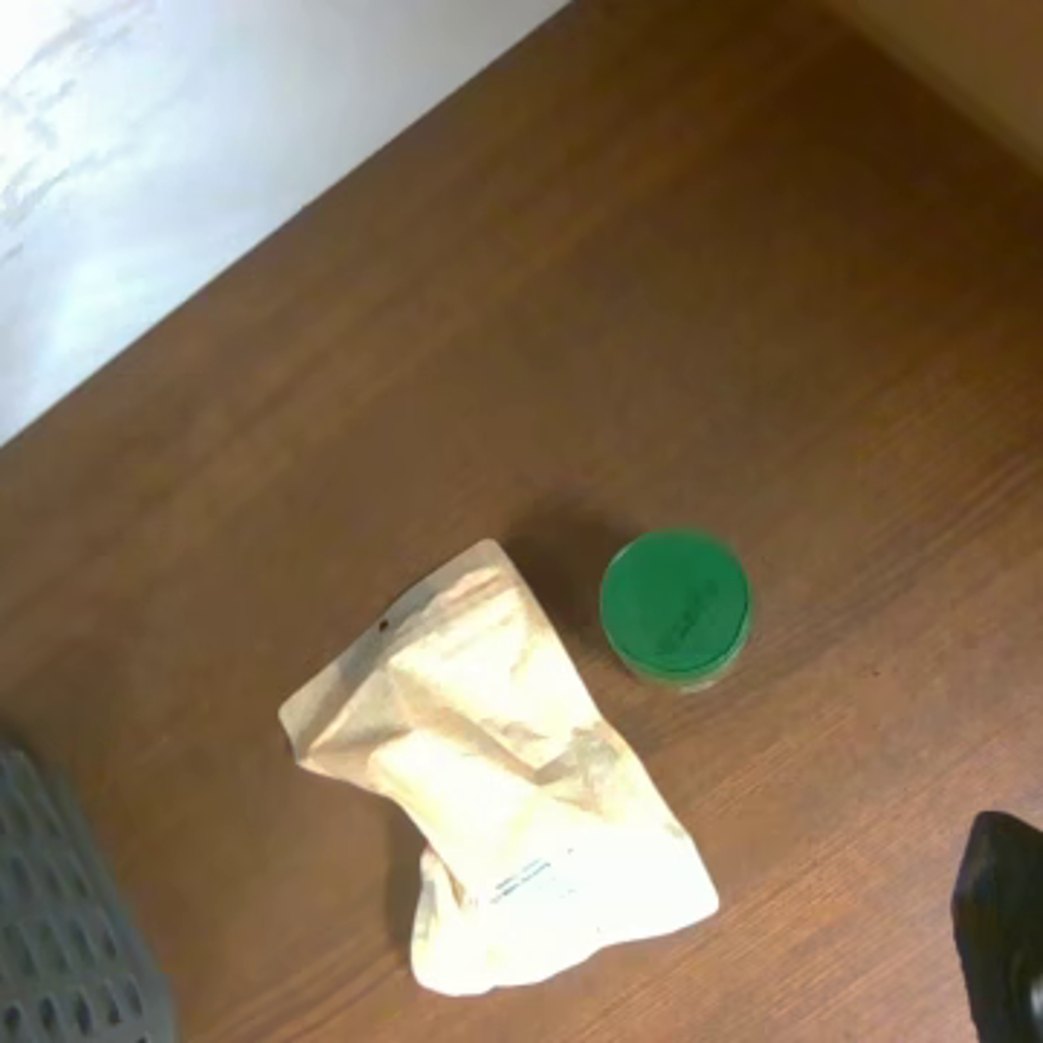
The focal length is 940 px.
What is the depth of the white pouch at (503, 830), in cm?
47.5
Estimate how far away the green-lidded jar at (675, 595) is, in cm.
41.5
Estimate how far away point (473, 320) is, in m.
0.57
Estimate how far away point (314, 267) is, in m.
0.61
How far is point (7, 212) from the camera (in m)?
0.50
